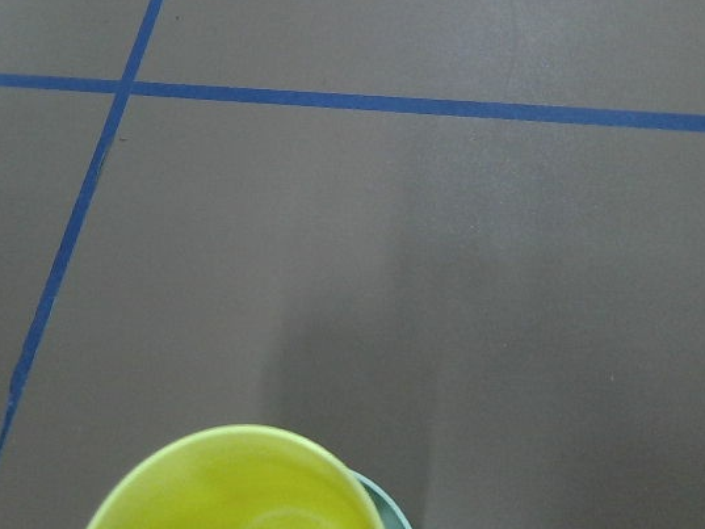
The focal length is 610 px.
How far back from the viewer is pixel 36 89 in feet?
1.319

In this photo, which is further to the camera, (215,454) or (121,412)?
(121,412)

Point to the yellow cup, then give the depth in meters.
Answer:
(229, 500), 0.211 meters

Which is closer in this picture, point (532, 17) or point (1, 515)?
point (1, 515)

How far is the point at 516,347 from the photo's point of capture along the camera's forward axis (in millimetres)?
303

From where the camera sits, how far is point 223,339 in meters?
0.327

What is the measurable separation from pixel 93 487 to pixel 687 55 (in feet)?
1.294

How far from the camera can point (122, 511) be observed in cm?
17.5

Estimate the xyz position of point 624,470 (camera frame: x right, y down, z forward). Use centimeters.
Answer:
(12.2, 9.3, 27.9)

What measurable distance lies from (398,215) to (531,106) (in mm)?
98

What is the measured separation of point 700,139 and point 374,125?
0.173 m

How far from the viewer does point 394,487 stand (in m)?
0.291

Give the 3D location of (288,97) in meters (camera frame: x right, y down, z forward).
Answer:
(-0.040, -0.103, 0.368)

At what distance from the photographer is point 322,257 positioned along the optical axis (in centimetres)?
33.3

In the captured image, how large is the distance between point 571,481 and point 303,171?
0.211 metres

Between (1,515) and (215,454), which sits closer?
(215,454)

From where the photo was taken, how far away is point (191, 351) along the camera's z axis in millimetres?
327

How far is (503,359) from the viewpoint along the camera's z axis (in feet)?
0.992
